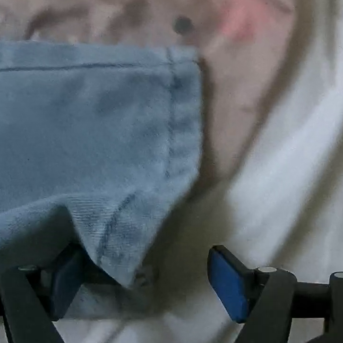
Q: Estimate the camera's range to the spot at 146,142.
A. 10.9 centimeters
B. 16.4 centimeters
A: B. 16.4 centimeters
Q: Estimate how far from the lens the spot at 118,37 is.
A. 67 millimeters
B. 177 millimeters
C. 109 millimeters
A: B. 177 millimeters
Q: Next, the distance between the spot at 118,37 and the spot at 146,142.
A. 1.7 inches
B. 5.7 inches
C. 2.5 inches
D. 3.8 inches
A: C. 2.5 inches
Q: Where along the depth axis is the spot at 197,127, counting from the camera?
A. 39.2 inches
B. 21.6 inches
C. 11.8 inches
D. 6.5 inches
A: D. 6.5 inches
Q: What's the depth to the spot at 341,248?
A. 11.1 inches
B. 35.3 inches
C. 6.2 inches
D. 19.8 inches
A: C. 6.2 inches
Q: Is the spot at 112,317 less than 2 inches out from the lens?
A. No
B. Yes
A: A. No
